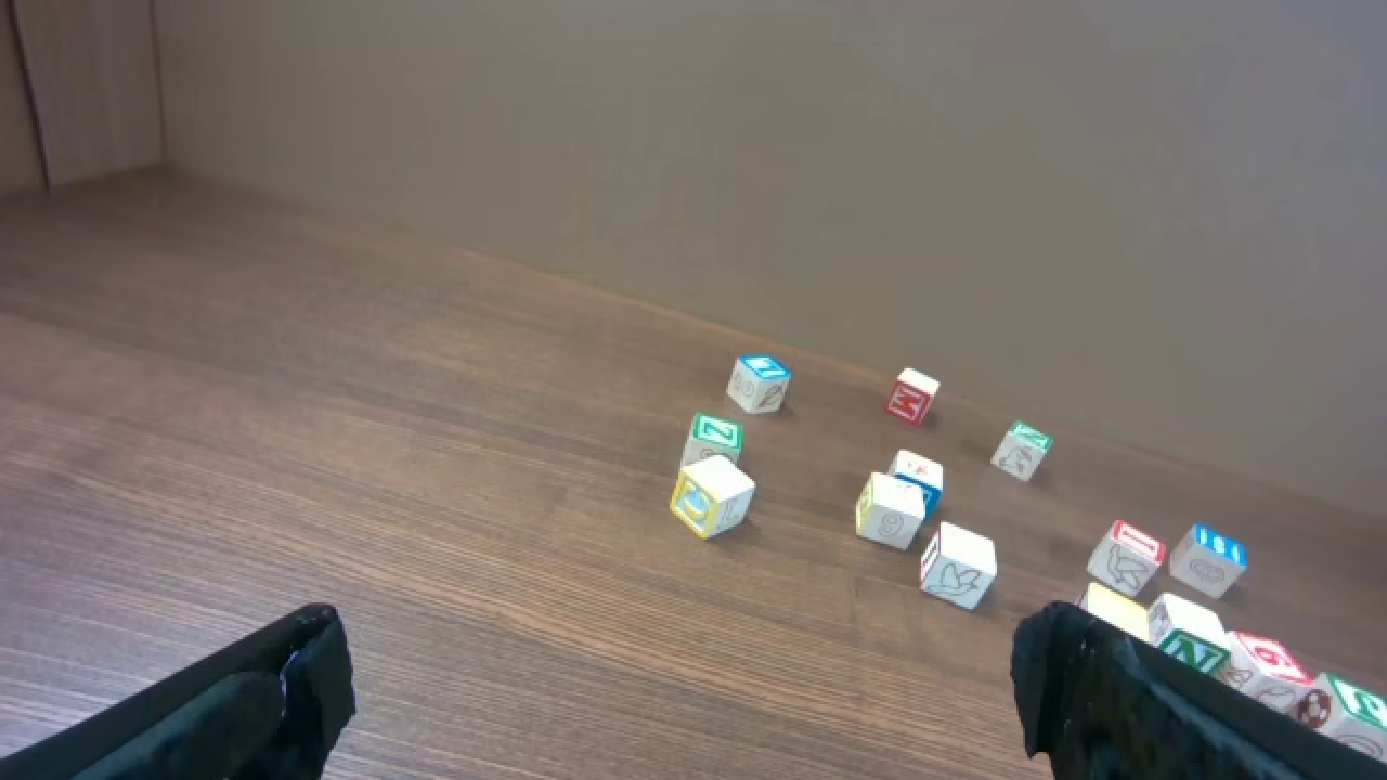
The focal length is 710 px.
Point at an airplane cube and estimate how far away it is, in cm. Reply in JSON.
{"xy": [961, 553], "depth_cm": 37.6}
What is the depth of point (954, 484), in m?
0.497
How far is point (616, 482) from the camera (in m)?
0.402
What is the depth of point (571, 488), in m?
0.386
